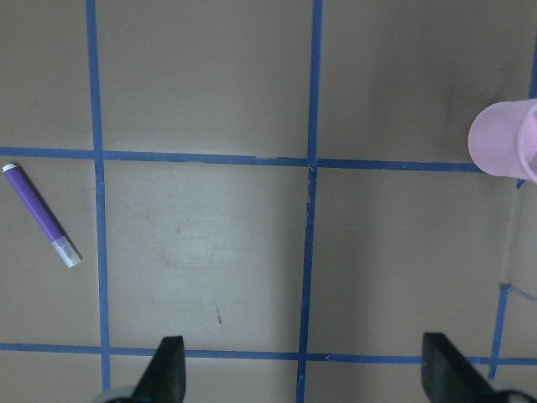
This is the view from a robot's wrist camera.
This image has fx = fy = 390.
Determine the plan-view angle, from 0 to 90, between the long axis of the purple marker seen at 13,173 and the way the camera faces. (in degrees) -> 25°
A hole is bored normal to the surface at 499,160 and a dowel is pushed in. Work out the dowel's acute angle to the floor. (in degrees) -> 3°
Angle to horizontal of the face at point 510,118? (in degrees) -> 87°
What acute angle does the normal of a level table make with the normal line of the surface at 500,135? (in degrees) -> 86°
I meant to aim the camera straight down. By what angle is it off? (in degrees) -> 10°
